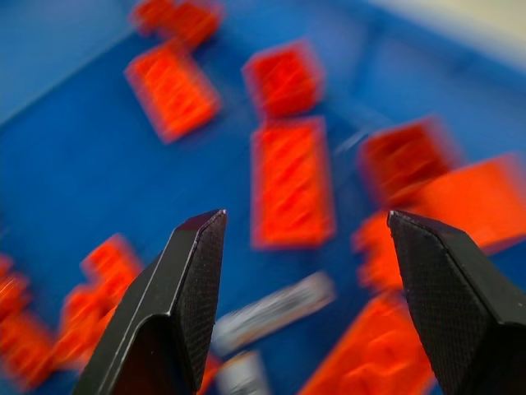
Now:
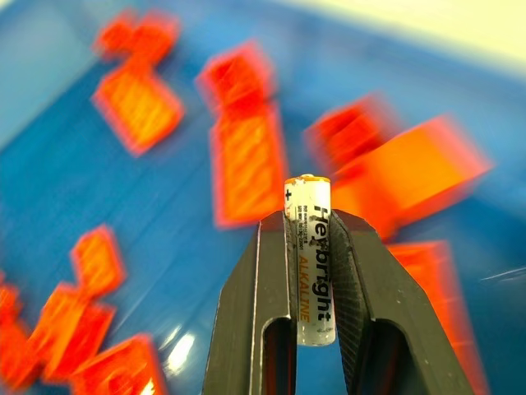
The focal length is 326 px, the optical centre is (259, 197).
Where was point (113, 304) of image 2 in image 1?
hidden
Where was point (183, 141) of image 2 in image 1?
[221, 134]
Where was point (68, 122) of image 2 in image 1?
[96, 95]
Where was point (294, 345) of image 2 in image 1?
on the gripper
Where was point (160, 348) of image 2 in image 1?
hidden
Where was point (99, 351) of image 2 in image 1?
hidden
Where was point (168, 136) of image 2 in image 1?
[205, 125]
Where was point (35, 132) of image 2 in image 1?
[60, 103]
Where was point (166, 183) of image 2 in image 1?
[198, 178]
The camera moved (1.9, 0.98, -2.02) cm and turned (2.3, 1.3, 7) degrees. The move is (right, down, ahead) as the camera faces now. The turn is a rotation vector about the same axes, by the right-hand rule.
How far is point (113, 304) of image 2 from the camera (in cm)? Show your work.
Match in image 1: hidden, so can't triangulate
Depth ≈ 17.6 cm
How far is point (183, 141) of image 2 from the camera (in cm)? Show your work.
Match in image 1: (221, 134)
Lens distortion: small
Without the rotation = (221, 134) rotated by (-2.3, -1.3, -7) degrees = (207, 153)
Disparity in x = 207 - 183 = 24 px
Pixels from centre = 207 - 259 = -52 px
Depth = (focal length · move right - pixels from centre · move ahead) / disparity = (326 · 1.9 - (-52) · (-2.02)) / 24 = (619.4 - 105.04) / 24 = 514.36 / 24 = 21.4 cm
